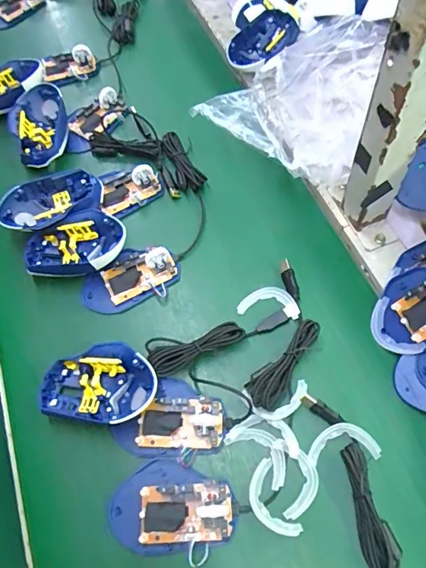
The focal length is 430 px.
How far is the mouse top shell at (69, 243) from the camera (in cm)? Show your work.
Endpoints: (25, 262), (126, 228)
Actual span ≈ 12.0 cm
Span in pixels = √((126 − 25)² + (262 − 228)²) = 107 px
Distance from the camera = focal length × actual span / span in pixels = 430 × 12.0 / 107 = 48.2 cm
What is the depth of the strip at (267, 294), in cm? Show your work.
Endpoints: (237, 306), (300, 312)
Actual span ≈ 6.8 cm
Span in pixels = √((300 − 237)² + (312 − 306)²) = 63 px
Distance from the camera = focal length × actual span / span in pixels = 430 × 6.8 / 63 = 46.4 cm
